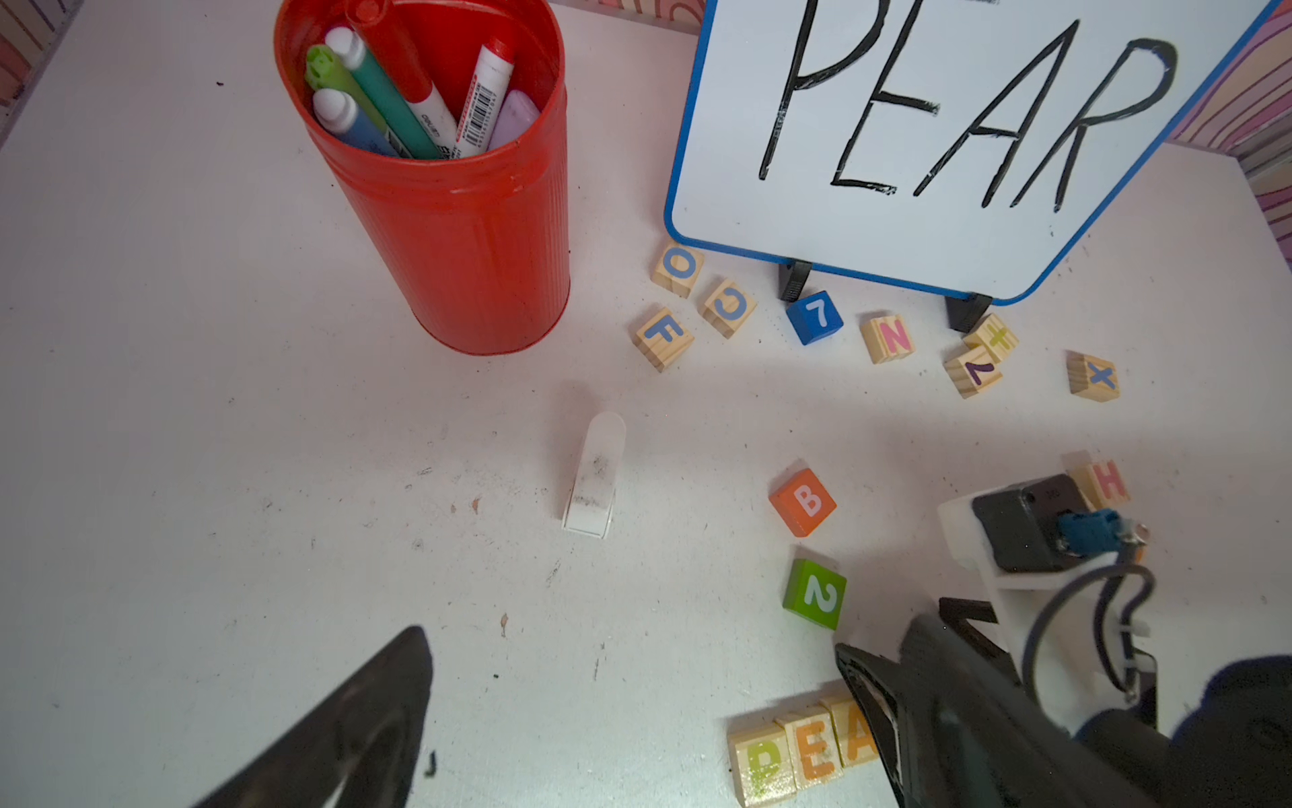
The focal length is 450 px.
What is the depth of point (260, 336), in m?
0.271
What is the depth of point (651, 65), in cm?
39.9
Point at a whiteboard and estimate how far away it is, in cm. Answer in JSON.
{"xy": [971, 119], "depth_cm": 27.8}
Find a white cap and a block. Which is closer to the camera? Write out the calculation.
White cap: pixel (343, 40), depth ≈ 17.9 cm
Block: pixel (801, 500), depth ≈ 29.0 cm
Depths: 17.9 < 29.0
Answer: white cap
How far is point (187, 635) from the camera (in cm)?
22.4
